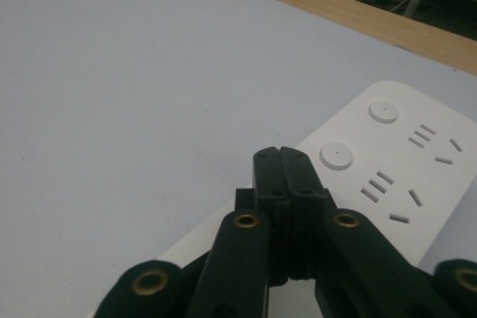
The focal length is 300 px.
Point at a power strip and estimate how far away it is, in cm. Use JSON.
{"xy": [429, 174], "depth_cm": 13.3}
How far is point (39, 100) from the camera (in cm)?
19.6
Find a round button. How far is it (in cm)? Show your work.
Position in the image: (336, 155)
Edge pixels: (320, 155), (351, 155)
Apparent size = 351 − 320 = 31 px
Physical size ≈ 1.4 cm
Distance from the camera = focal length × physical size / apparent size = 300 × 1.4 / 31 = 13.5 cm
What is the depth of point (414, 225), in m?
0.117
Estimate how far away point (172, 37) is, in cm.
24.6
